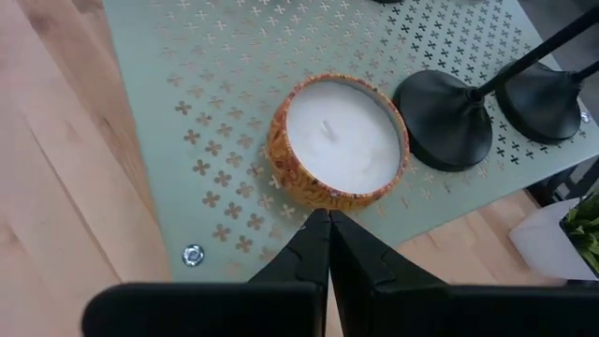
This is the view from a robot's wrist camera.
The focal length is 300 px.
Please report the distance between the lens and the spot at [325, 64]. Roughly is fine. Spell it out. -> eighteen centimetres
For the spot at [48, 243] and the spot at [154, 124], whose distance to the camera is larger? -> the spot at [48, 243]
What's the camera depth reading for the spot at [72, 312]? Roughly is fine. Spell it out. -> twenty-three centimetres
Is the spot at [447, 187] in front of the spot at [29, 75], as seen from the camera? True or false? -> true
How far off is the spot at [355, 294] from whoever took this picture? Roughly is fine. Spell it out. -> seven centimetres
